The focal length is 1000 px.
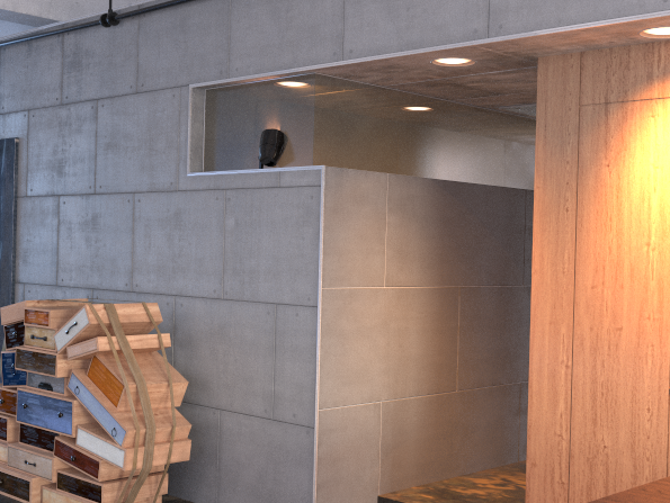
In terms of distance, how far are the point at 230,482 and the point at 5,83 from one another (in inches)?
162

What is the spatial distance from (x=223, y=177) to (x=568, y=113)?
7.45ft

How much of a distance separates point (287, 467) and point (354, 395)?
57cm

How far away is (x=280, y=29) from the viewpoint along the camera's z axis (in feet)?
19.6

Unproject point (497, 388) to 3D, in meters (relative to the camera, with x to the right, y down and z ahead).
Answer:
(1.14, 0.97, 6.97)

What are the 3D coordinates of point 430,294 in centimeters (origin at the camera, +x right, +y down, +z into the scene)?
(62, 28, 643)

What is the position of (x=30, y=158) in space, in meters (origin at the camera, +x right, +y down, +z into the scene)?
(-2.42, -0.75, 8.04)

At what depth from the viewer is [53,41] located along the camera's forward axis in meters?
7.83

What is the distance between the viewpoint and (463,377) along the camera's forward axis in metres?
6.69

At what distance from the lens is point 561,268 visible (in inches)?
203

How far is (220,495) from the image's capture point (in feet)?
20.7

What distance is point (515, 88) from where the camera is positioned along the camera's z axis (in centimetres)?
627

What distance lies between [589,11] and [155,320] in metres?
3.26

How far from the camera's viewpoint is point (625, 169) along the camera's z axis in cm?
491

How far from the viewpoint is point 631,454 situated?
4.85m

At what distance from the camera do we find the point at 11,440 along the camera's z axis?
270 inches

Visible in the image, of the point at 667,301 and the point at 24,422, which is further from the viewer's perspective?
the point at 24,422

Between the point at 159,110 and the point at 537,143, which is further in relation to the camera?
the point at 159,110

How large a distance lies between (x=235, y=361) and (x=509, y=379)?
2067 mm

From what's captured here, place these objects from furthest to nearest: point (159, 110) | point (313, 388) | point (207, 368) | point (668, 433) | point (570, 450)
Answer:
point (159, 110), point (207, 368), point (313, 388), point (570, 450), point (668, 433)

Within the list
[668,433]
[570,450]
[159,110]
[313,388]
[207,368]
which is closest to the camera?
[668,433]

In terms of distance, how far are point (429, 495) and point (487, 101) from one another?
106 inches

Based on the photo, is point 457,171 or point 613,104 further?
point 457,171
